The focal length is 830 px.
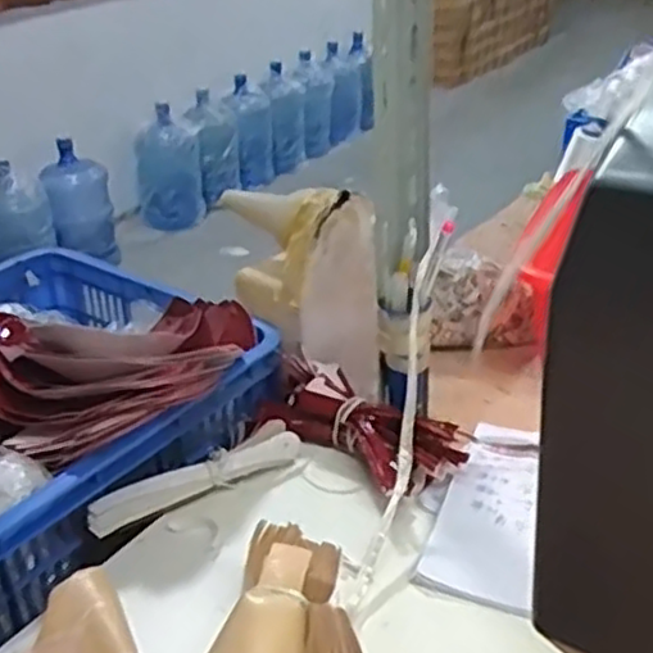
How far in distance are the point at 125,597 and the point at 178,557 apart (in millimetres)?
58

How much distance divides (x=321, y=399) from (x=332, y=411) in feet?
0.05

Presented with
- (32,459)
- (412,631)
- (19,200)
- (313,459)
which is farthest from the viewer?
(19,200)

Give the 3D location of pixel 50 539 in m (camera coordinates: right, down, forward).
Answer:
(-0.226, 0.175, 0.663)

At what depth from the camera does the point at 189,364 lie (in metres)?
0.69

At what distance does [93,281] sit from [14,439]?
36.5 cm

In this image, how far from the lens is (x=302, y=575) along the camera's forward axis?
544 mm

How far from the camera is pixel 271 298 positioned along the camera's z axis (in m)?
0.80

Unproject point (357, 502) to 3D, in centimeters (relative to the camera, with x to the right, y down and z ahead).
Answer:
(2.5, 14.7, 70.1)

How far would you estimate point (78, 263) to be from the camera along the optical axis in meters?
1.01

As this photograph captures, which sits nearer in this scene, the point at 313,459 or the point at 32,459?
the point at 32,459

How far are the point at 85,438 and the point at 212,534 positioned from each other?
5.00 inches

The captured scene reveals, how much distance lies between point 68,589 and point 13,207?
76.31 inches

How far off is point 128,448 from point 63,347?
0.12 m

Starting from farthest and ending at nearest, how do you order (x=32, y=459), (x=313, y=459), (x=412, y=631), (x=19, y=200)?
(x=19, y=200)
(x=313, y=459)
(x=32, y=459)
(x=412, y=631)

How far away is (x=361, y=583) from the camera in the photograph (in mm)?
608

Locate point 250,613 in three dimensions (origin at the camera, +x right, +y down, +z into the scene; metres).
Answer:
(-0.047, 0.180, 0.516)

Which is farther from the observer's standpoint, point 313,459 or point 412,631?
point 313,459

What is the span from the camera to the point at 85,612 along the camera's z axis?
1.778 feet

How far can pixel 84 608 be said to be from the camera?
1.788 ft

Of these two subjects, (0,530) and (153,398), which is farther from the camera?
(153,398)

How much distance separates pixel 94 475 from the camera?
2.108 feet

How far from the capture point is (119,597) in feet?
1.93
